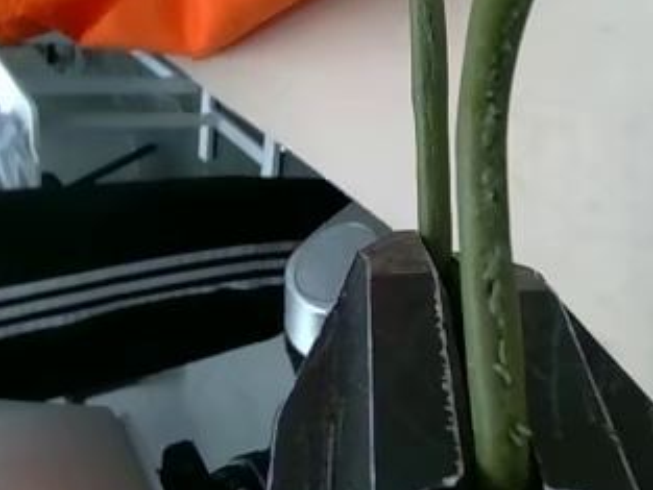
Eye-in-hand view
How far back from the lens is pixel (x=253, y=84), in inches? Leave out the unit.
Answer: 10.0
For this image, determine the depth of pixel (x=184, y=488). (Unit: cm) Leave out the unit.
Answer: 35.3
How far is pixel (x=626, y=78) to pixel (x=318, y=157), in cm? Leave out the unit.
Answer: 10.5
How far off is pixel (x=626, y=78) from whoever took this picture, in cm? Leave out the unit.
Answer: 13.3
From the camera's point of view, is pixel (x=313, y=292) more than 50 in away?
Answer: No.
